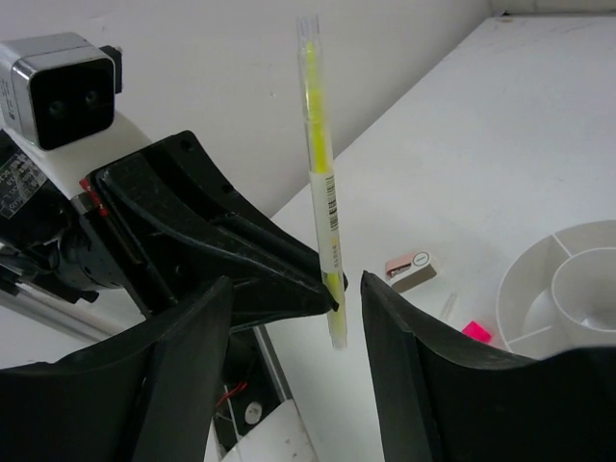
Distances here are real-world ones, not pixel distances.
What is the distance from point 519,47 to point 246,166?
52.0 centimetres

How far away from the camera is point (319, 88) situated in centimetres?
13.5

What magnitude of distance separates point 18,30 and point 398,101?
0.633m

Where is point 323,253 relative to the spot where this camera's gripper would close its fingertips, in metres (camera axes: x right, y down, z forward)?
(0.011, -0.010, 0.019)

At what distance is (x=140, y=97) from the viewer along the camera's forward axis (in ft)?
2.086

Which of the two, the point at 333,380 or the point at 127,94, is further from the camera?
the point at 127,94

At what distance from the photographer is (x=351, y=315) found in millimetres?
509

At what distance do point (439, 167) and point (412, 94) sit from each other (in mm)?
235

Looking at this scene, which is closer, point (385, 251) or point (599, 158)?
point (599, 158)

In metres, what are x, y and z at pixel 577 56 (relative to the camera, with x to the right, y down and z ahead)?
(0.382, -0.254, 0.538)

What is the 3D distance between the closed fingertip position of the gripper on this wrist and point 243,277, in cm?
4.5

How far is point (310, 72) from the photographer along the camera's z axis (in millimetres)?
132

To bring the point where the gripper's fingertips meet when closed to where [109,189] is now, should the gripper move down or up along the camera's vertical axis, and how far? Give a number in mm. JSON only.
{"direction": "up", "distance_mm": 40}

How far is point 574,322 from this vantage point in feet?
0.798

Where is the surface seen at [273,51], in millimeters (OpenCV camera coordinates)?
(-64, -324, 673)

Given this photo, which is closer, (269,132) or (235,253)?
(235,253)

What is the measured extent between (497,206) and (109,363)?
0.490 metres

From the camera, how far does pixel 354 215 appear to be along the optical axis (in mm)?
628

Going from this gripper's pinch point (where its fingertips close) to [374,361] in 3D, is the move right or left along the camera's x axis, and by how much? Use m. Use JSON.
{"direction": "right", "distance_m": 0.026}

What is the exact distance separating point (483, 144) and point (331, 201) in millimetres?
474

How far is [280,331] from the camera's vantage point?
22.49 inches

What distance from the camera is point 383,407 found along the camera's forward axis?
0.105 m

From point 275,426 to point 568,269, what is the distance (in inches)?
14.58

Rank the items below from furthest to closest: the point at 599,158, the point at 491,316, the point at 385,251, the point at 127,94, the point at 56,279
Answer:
the point at 127,94, the point at 385,251, the point at 599,158, the point at 491,316, the point at 56,279

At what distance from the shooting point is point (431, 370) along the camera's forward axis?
2.50 inches

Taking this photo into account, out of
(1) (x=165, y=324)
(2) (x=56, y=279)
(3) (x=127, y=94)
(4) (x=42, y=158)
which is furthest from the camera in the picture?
(3) (x=127, y=94)

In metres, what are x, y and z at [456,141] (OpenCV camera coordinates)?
(0.227, -0.142, 0.585)
